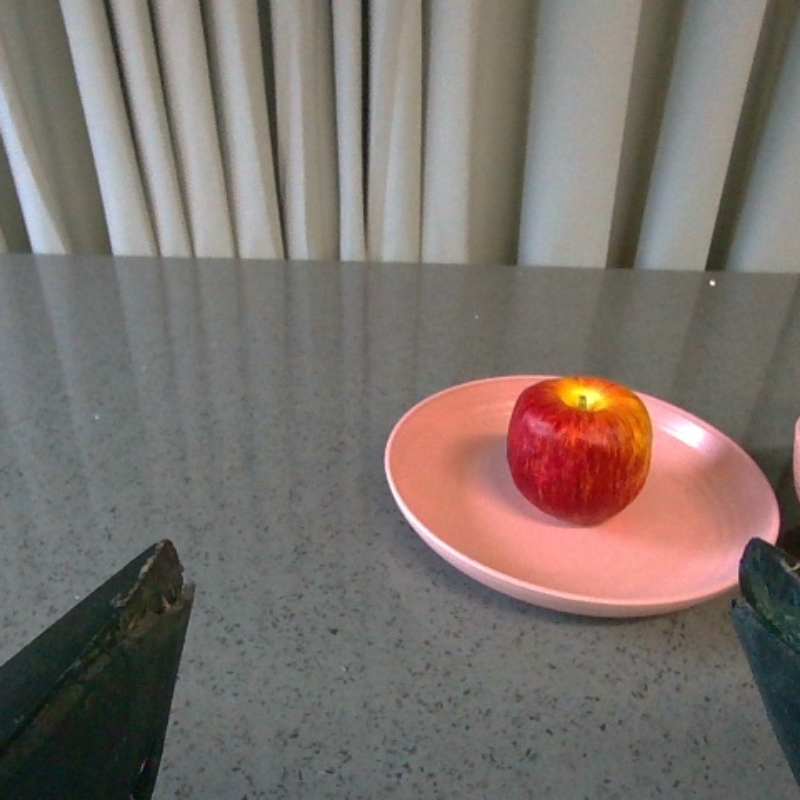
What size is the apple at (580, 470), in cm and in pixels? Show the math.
True span ≈ 7.3 cm
Opposite edges: (580, 377), (580, 524)
Span in pixels = 524 - 377 = 147 px
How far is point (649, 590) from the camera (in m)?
0.295
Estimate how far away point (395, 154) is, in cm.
66.4
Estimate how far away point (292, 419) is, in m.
0.433
